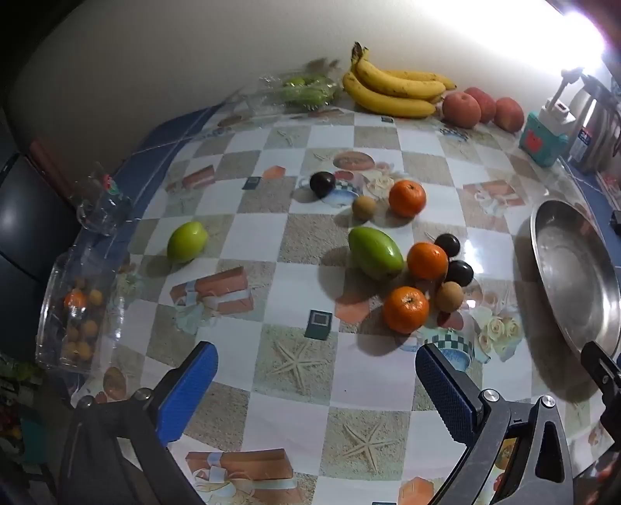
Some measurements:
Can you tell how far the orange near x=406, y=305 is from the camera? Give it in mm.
I'd say 177 mm.

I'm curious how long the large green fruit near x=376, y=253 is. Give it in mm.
That's around 59 mm.

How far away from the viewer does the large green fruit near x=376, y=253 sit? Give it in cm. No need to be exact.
Depth: 20 cm.

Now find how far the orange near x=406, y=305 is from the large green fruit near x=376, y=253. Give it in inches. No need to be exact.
Somewhere around 2 in.

